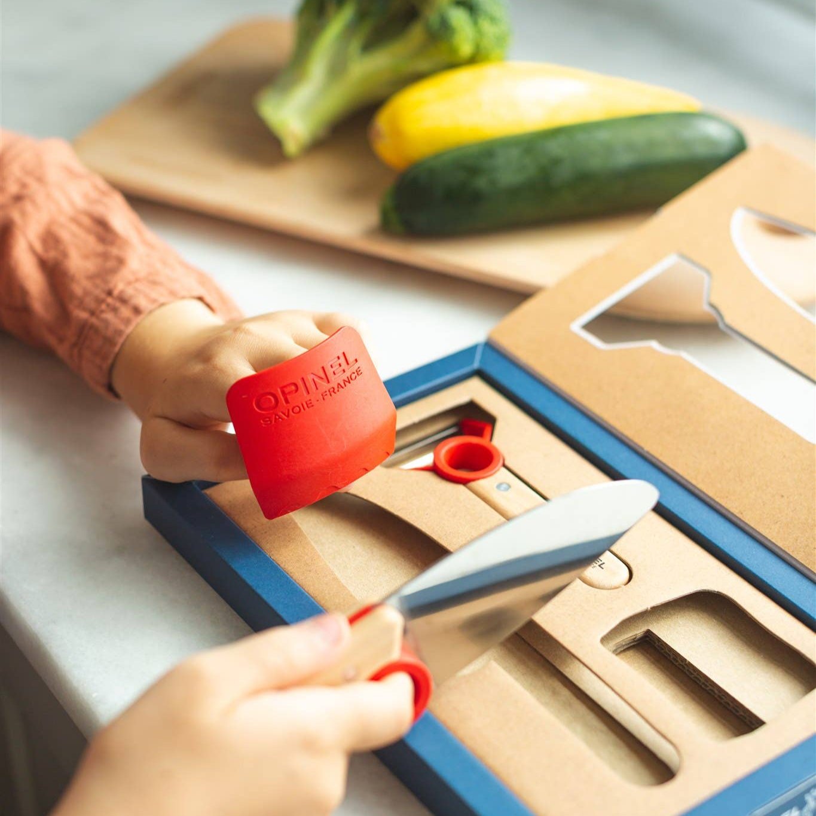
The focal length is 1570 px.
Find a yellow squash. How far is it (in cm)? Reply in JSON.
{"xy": [504, 106], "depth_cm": 80.4}
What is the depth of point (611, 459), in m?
0.610
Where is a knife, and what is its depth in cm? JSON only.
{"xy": [486, 590], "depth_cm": 50.8}
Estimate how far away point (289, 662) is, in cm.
46.7
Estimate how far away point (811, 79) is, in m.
0.989
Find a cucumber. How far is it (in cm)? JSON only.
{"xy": [559, 174], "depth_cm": 76.3}
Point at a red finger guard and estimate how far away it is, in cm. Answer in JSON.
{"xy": [312, 422], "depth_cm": 54.9}
